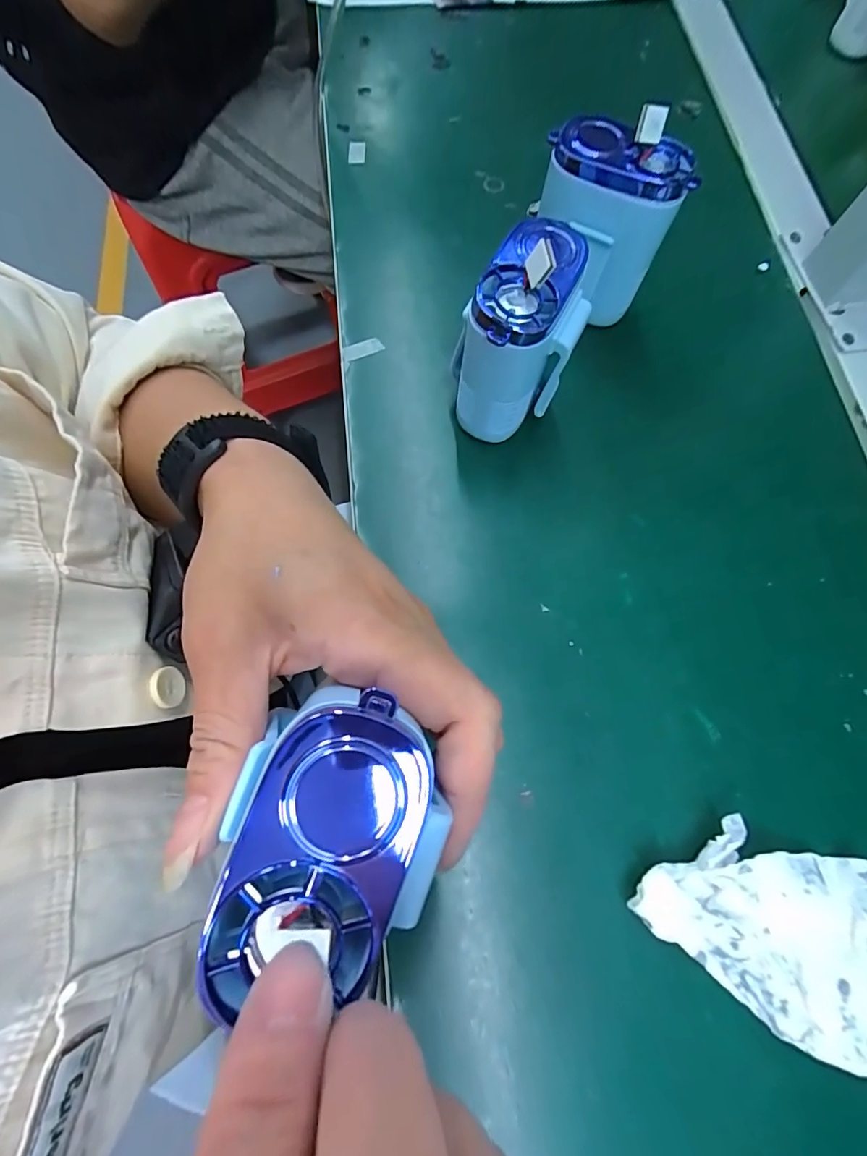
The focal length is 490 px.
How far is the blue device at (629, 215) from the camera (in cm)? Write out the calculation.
Opposite edges: (604, 116), (604, 327)
Physical size: about 11.2 cm
Apparent size = 327 - 116 = 211 px
Depth = focal length * physical size / apparent size = 490 * 11.2 / 211 = 26.0 cm
